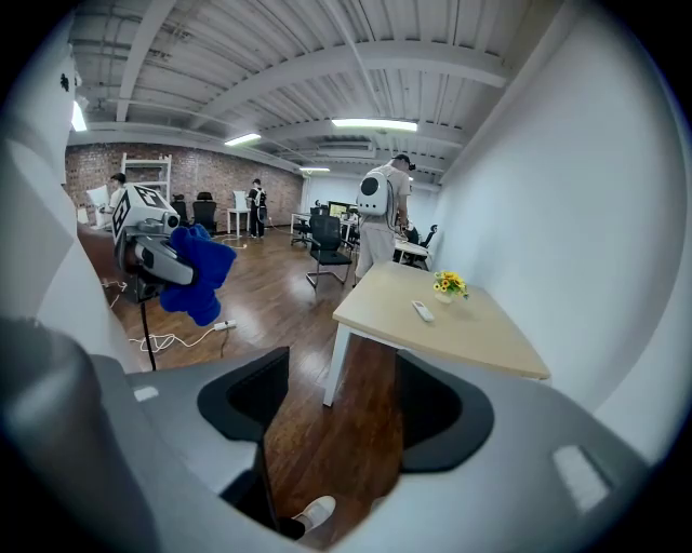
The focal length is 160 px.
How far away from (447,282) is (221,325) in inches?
66.81

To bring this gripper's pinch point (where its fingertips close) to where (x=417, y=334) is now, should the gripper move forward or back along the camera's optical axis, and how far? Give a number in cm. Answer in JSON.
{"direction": "forward", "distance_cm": 43.7}

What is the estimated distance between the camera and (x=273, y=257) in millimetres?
2951

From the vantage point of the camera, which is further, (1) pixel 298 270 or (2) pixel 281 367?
(1) pixel 298 270

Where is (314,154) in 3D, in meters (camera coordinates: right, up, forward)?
(-0.905, 3.449, 4.111)

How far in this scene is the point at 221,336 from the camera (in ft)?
3.648

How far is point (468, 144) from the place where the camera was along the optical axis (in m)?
1.770

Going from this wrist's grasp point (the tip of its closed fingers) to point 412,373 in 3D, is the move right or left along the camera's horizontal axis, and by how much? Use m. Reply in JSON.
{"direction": "right", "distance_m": 0.039}

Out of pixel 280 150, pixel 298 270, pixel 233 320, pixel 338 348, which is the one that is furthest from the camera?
pixel 280 150

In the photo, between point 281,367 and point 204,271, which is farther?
point 204,271

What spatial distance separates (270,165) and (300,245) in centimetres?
311.0

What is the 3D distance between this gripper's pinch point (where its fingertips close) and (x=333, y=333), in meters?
1.451

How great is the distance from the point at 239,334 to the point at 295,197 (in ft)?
19.123

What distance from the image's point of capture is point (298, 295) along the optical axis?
6.370ft

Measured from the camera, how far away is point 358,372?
1124mm

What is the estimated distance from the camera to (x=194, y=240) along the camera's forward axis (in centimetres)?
13.6

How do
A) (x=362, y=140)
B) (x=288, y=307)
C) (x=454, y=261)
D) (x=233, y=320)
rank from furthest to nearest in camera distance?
(x=362, y=140) > (x=454, y=261) > (x=288, y=307) > (x=233, y=320)

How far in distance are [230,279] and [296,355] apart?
154.2 cm

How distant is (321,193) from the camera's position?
5596 millimetres

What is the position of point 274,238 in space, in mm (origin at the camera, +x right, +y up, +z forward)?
(-1962, 964, 4247)

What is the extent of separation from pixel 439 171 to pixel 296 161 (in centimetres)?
449.8

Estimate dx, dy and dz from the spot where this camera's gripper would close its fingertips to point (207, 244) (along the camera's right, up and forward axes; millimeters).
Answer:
(-145, 84, 40)

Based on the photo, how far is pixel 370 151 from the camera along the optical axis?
337.3cm

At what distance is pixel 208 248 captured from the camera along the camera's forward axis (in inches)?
5.82

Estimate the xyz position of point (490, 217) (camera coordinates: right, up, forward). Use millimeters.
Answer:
(1462, 559, 1275)

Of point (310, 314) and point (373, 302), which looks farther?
point (310, 314)

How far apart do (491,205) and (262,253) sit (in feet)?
11.991
